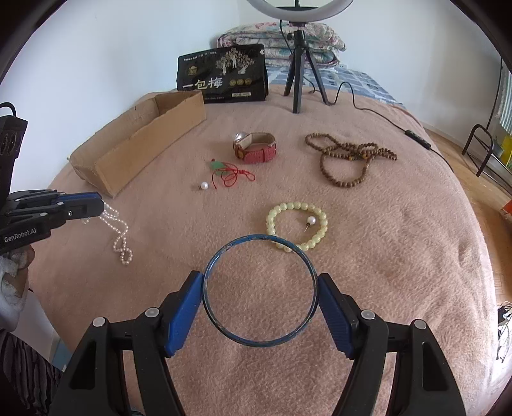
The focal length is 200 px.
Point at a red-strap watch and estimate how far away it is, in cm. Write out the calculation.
Location: (244, 139)
Opposite edges: (233, 148), (276, 148)
Span in the image = 276 - 233 = 43 px
Actual span: about 5.5 cm
Distance from the camera = focal length * actual span / span in the image = 200 * 5.5 / 43 = 25.6 cm
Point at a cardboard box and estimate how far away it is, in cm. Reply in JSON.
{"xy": [127, 145], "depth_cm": 21.1}
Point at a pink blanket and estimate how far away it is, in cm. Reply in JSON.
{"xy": [402, 246], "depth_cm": 16.1}
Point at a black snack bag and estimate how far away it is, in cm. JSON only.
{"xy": [232, 74], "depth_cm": 37.5}
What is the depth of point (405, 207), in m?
0.191
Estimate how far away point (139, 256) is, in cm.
17.3
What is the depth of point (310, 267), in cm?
11.9
